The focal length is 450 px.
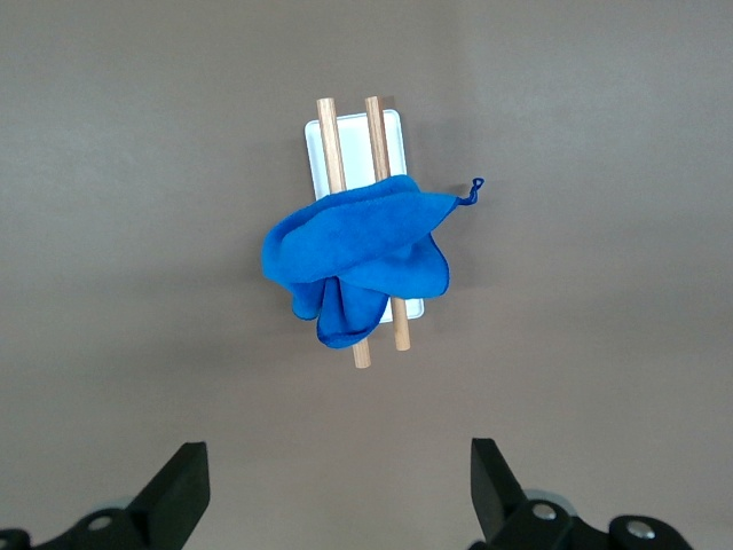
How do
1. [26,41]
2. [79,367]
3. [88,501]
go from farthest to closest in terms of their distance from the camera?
[88,501]
[79,367]
[26,41]

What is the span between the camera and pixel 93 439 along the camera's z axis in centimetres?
57.1

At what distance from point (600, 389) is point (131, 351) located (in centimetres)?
59.2

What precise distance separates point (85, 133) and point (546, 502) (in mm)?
572

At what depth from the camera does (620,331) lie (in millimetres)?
546

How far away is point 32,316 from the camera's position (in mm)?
536

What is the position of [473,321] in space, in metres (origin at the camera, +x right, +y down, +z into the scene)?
(0.126, 0.051, 0.542)

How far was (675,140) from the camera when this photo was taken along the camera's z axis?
499mm

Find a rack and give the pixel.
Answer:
[389,127]

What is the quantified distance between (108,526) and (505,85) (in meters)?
0.514

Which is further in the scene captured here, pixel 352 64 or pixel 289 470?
pixel 289 470

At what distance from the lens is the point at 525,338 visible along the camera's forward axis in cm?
54.7

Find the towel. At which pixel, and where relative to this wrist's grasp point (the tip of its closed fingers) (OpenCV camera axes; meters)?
(356,258), offset (-0.001, -0.080, 0.210)

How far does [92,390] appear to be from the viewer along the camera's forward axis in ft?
1.827

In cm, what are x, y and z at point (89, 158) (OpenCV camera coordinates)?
(-31.8, -13.8, 49.9)

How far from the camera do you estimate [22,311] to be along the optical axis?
53.5 centimetres

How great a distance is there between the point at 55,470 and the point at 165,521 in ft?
2.011

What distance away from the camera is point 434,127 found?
0.495 metres

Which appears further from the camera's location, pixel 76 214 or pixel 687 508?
pixel 687 508
